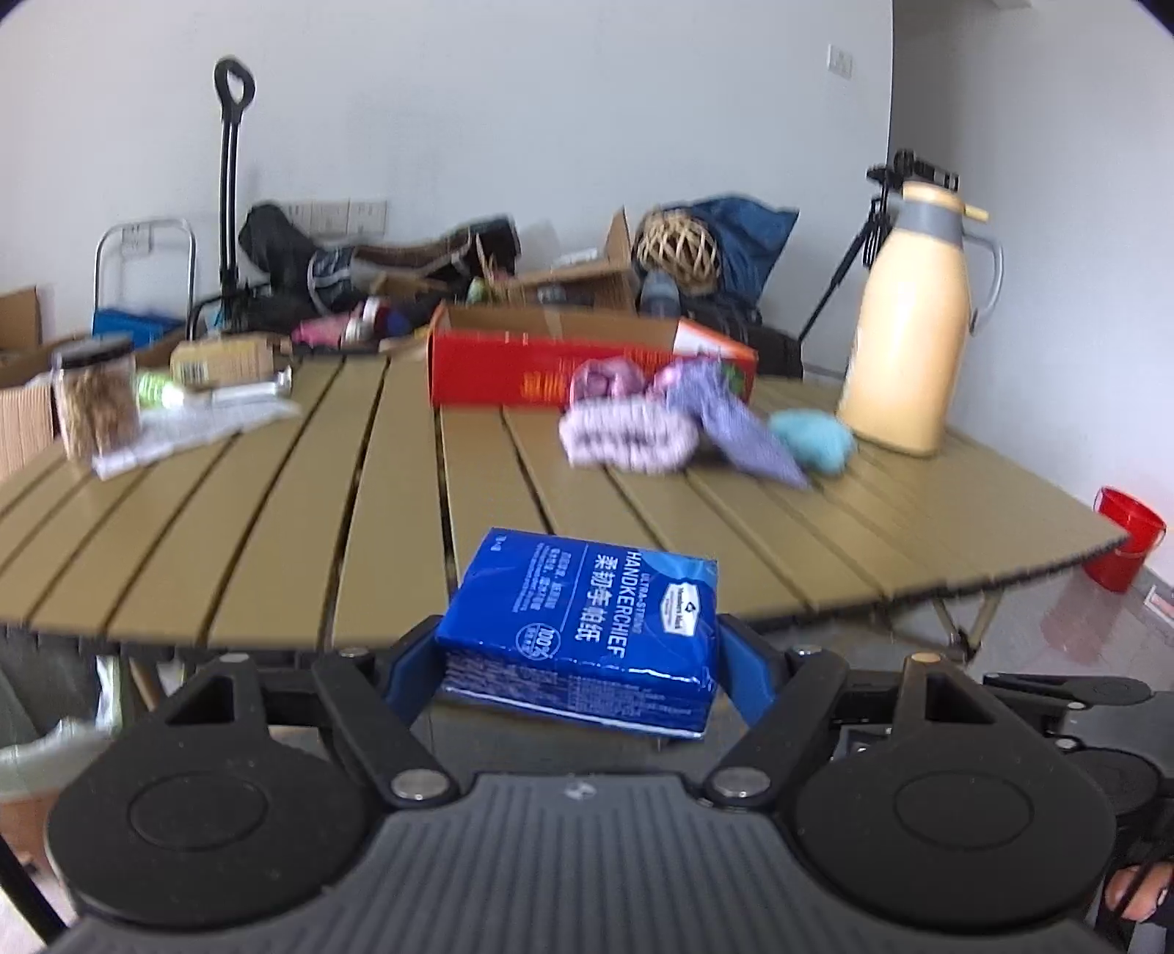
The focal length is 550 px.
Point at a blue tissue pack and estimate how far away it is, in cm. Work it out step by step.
Pixel: (588, 624)
Edges: (448, 606), (716, 654)
Apparent size = √((716 - 448)² + (654 - 606)²) = 272 px
True size ≈ 6.6 cm
Distance from the camera = focal length · true size / apparent size = 550 · 6.6 / 272 = 13.3 cm
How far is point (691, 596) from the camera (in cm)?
13.7
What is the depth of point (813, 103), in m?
1.16
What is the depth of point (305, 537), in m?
0.28
